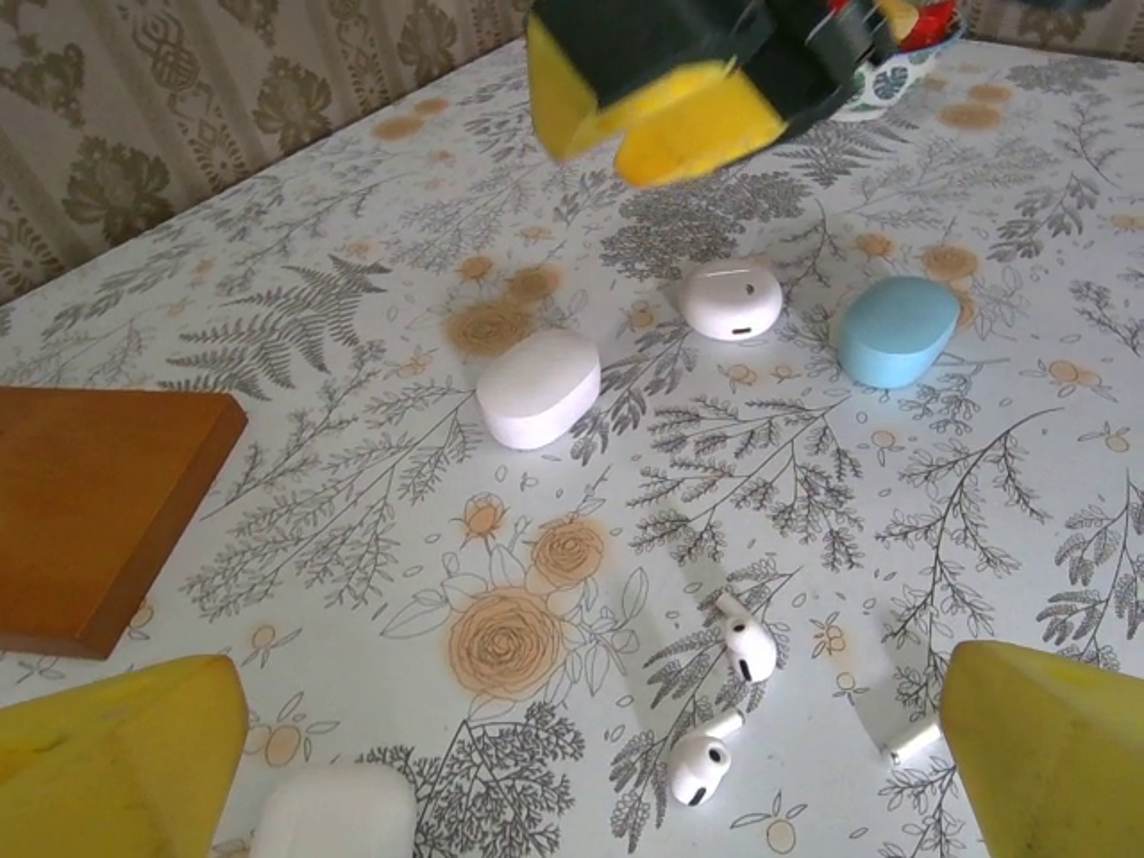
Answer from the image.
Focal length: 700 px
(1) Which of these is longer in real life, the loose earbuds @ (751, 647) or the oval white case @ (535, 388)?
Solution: The oval white case
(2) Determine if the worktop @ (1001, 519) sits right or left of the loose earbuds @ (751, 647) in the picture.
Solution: Right
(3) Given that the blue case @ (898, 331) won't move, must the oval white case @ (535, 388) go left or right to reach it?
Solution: Right
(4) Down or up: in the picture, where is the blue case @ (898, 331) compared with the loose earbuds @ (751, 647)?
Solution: Up
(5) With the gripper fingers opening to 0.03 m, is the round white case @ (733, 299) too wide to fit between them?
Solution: Yes
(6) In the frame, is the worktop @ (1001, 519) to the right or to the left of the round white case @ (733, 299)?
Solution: Right
